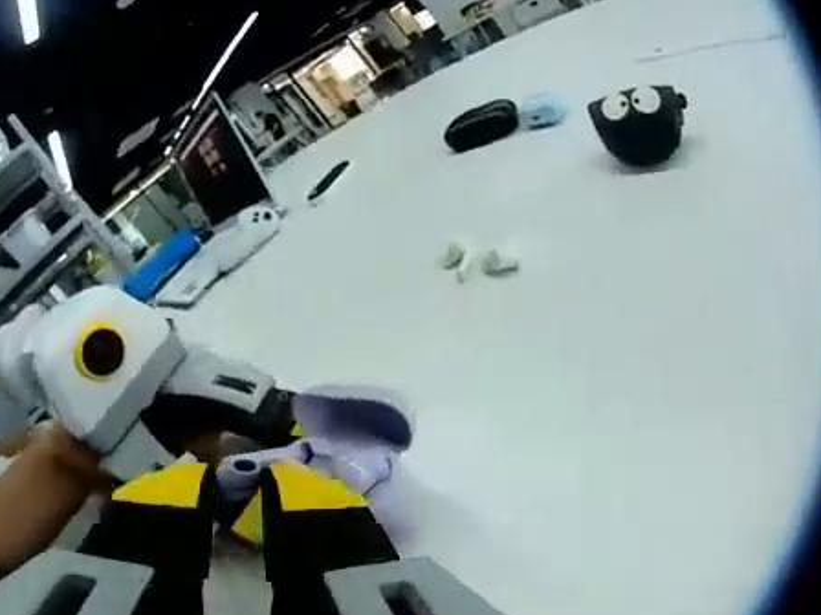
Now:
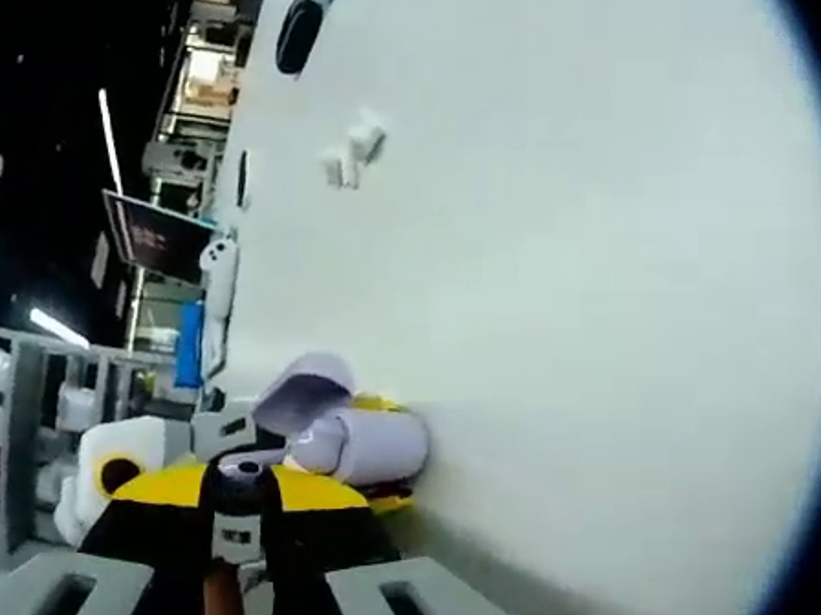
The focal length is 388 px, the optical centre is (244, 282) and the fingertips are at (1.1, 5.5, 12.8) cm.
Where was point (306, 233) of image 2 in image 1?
[379, 275]
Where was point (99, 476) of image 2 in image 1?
[82, 343]
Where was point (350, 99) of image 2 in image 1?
[502, 217]
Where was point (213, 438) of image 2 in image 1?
[206, 381]
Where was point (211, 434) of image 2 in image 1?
[206, 377]
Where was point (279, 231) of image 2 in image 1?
[348, 252]
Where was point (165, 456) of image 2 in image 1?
[149, 360]
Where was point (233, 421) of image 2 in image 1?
[232, 377]
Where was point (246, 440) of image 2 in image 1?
[245, 404]
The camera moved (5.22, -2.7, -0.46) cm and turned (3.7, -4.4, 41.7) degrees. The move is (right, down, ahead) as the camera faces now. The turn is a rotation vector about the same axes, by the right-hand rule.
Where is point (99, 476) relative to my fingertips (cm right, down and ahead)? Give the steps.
In image 1: (82, 343)
Lens distortion: too large to triangulate
Depth by eye ≈ 16.7 cm
Right of the camera ≈ -7.3 cm
Down from the camera ≈ 9.7 cm
Offset = (right, down, depth) - fingertips = (-7.3, 9.7, 16.7) - (1.1, 5.5, 12.8) = (-8.4, 4.2, 3.9) cm
Between the fingers? no
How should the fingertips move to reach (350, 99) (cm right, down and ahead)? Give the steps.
In image 1: (502, 217)
Lens distortion: too large to triangulate
Depth by eye ≈ 21.2 cm
Right of the camera ≈ 6.5 cm
Down from the camera ≈ -11.3 cm
Offset = (right, down, depth) - fingertips = (6.5, -11.3, 21.2) - (1.1, 5.5, 12.8) = (5.4, -16.8, 8.4) cm
Between the fingers? no
